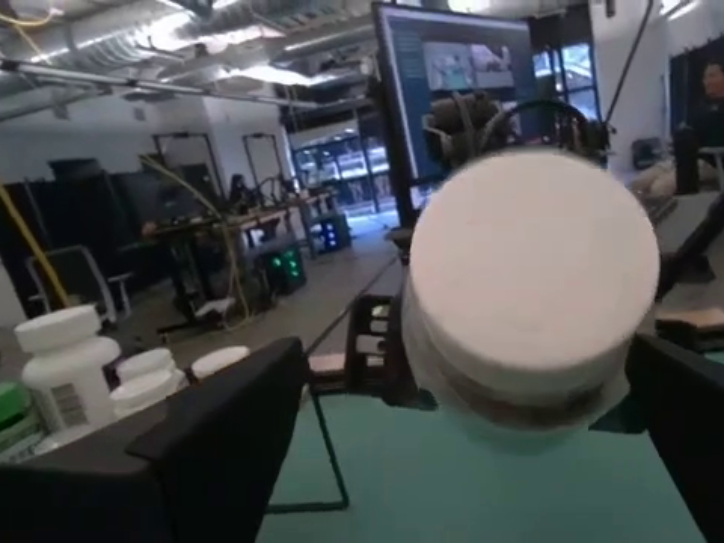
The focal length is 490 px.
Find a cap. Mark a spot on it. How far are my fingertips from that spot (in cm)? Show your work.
Where the fingertips would meet: pixel (468, 361), depth ≈ 11.0 cm
Cap: pixel (531, 287), depth ≈ 9.6 cm
Forward = object depth − fingertip depth = 9.6 − 11.0 = -1.4 cm
Right of the fingertips ≈ 1.1 cm
Down from the fingertips ≈ -1.7 cm
Straight-line distance = √(forward² + right² + down²) = √((-1.4)² + 1.1² + (-1.7)²) = 2.5 cm
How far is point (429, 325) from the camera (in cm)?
10.0
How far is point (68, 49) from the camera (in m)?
4.31
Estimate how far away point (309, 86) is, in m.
5.43
